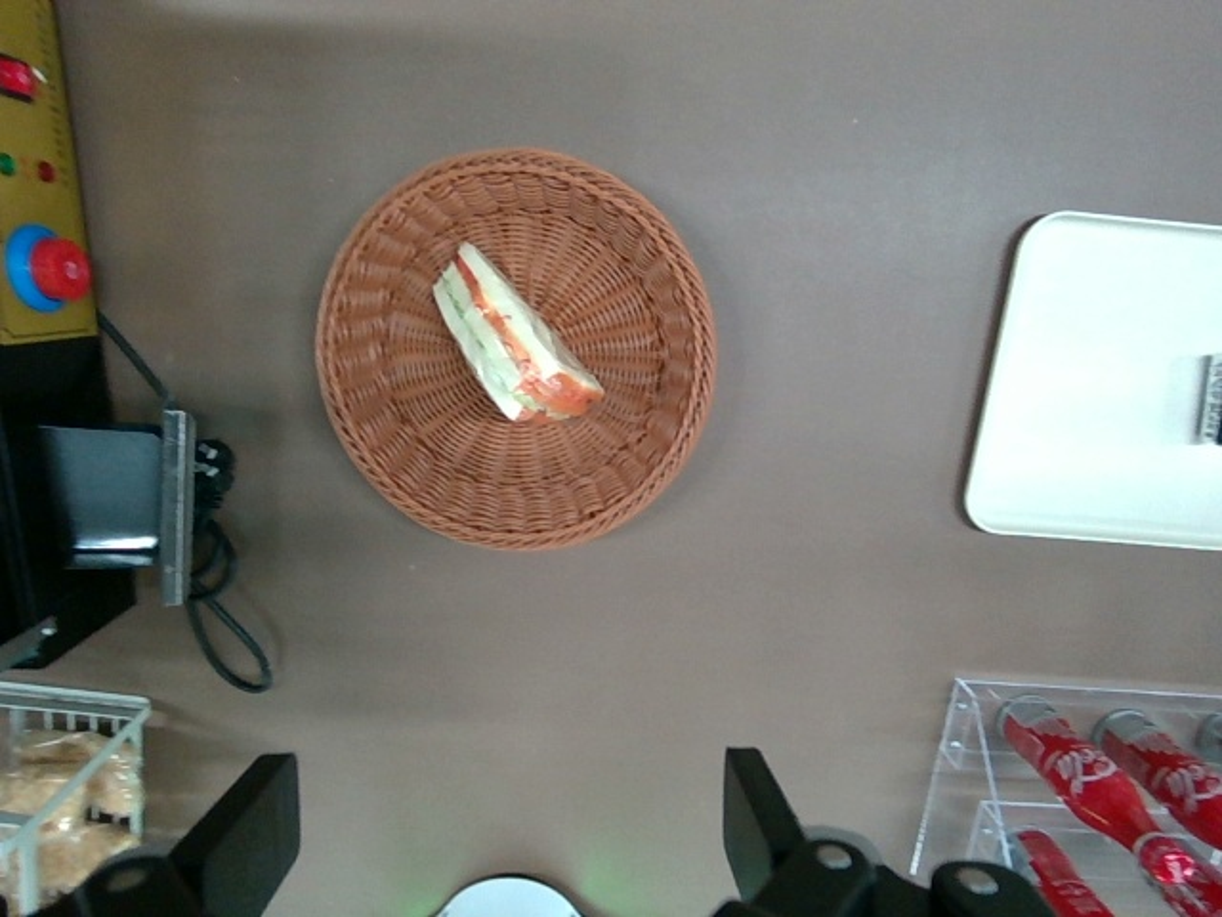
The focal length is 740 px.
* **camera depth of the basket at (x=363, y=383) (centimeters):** 57.3
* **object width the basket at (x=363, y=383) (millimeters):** 296
